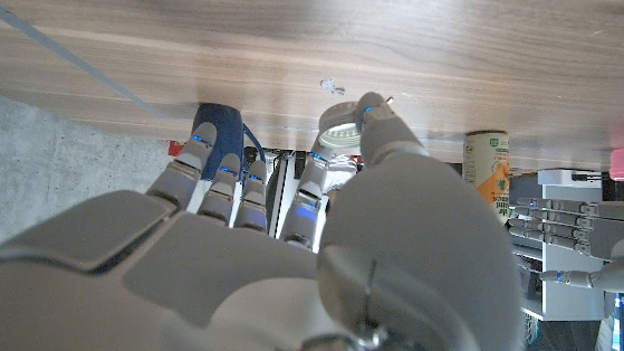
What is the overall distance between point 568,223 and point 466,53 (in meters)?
0.441

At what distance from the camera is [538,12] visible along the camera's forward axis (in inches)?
6.36

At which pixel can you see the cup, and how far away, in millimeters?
[227,121], 358 millimeters

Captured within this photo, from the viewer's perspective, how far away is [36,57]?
244mm

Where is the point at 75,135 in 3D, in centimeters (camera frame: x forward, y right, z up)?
(52.6, -53.0, 8.2)

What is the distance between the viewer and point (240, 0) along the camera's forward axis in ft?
0.517

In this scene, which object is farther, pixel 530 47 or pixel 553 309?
pixel 553 309

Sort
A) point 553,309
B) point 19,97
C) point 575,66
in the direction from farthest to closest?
point 553,309, point 19,97, point 575,66

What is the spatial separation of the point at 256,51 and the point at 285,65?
0.102ft

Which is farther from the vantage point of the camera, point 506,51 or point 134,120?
point 134,120

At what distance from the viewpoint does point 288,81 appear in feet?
0.889

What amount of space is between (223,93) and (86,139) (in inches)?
19.19

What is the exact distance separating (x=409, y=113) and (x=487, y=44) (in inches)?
6.58

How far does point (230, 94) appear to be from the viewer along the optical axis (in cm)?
31.9

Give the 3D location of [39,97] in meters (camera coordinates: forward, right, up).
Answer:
(0.370, -0.433, 0.114)

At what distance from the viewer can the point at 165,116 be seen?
44.5cm

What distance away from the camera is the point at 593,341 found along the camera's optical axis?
1753 mm

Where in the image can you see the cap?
(339,135)

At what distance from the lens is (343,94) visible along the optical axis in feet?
0.990
